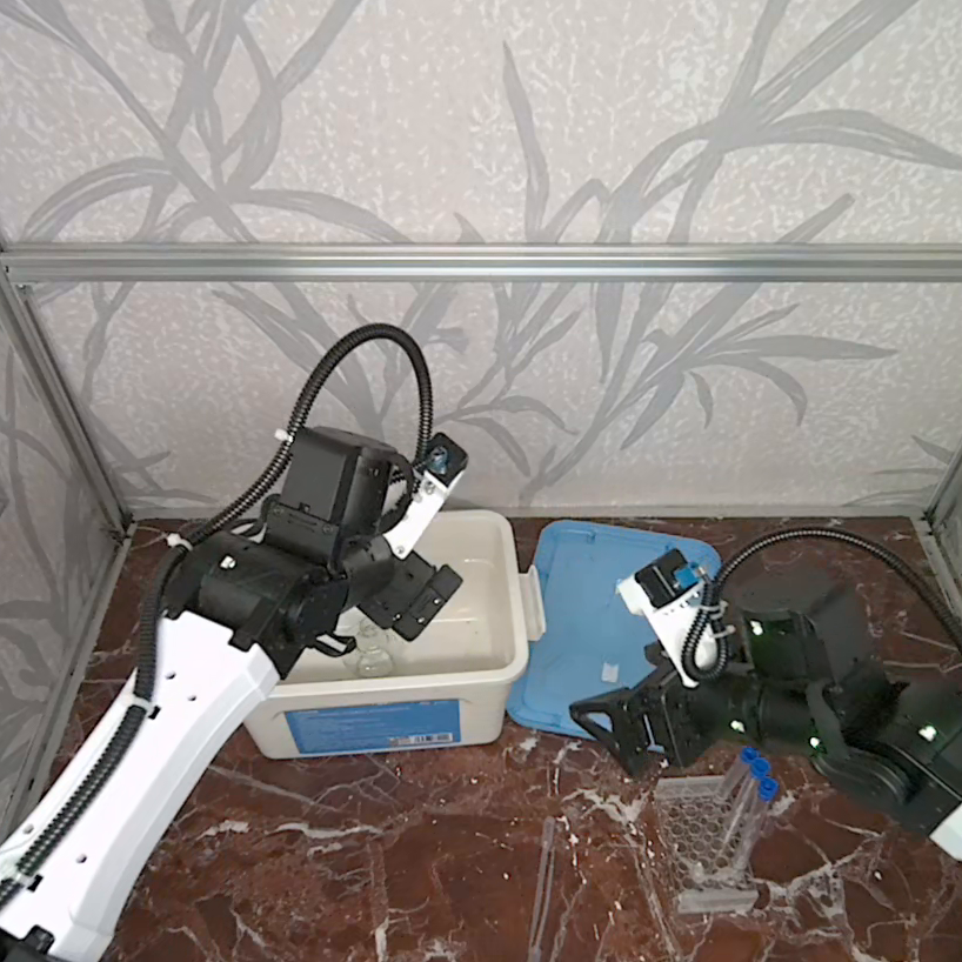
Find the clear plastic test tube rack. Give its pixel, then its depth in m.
(714, 862), 0.894 m
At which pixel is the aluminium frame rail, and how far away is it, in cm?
(20, 265), 95.5 cm
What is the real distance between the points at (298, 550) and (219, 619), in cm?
8.0
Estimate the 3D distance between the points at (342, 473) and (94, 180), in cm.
61.7
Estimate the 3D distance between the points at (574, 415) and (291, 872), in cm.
66.9
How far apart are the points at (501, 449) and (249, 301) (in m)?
0.380
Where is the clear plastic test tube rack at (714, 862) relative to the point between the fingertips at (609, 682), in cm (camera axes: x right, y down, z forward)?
13.3, 20.5, 18.1
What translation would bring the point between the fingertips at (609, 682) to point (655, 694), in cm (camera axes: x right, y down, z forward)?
1.8, -0.3, -10.5
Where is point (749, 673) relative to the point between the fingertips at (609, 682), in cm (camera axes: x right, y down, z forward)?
8.1, -1.9, -11.5
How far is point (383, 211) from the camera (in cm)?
94.3
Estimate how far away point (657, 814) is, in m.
0.945
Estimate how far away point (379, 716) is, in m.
0.921
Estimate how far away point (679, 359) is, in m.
1.096
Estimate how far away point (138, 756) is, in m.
0.448
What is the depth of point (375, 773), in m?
0.980
